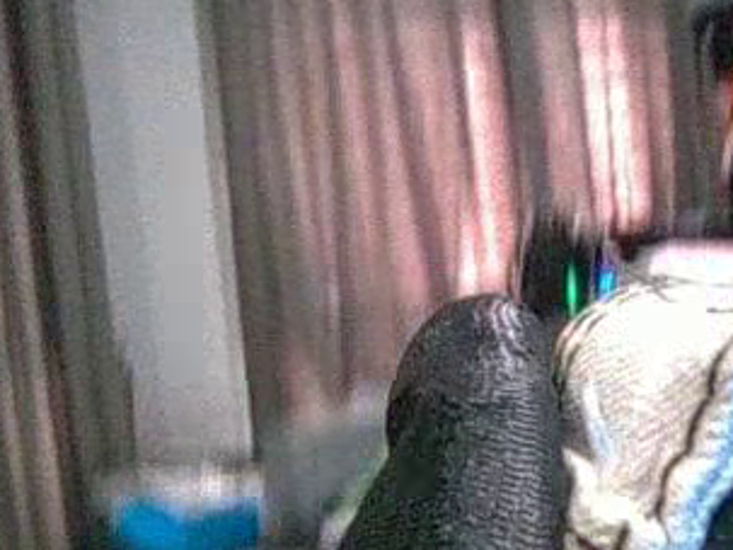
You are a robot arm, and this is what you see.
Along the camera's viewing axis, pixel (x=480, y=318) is 7.7 cm out.
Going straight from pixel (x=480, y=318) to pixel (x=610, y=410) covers 1.3 cm.
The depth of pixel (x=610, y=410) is 6.8 cm.
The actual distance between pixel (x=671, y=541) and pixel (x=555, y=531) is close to 0.7 cm.
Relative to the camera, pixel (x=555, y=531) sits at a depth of 5.9 cm.
